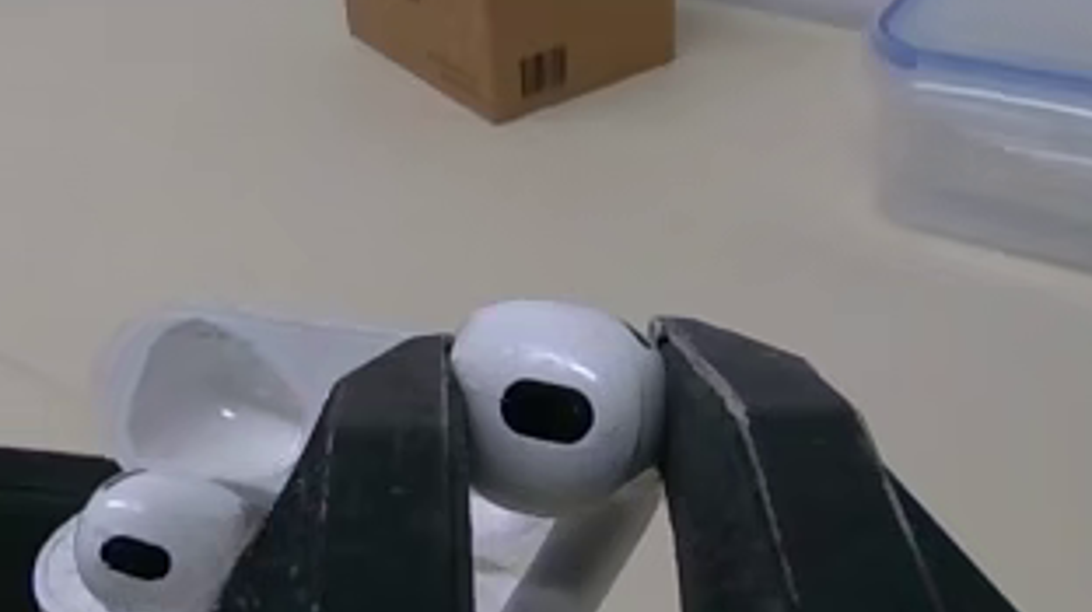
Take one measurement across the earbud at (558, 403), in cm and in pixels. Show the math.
Actual size ≈ 1.5 cm
Endpoints: (558, 306), (558, 512)
Size in the image = 512 − 306 = 206 px
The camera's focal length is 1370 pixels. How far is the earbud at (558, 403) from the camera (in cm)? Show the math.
Distance from the camera = focal length × actual size ÷ size in the image = 1370 × 1.5 ÷ 206 = 10.0 cm
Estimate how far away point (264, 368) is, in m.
0.13
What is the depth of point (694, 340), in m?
0.10
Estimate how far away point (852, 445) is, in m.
0.08
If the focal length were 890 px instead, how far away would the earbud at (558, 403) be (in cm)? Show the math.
Distance from the camera = focal length × actual size ÷ size in the image = 890 × 1.5 ÷ 206 = 6.5 cm
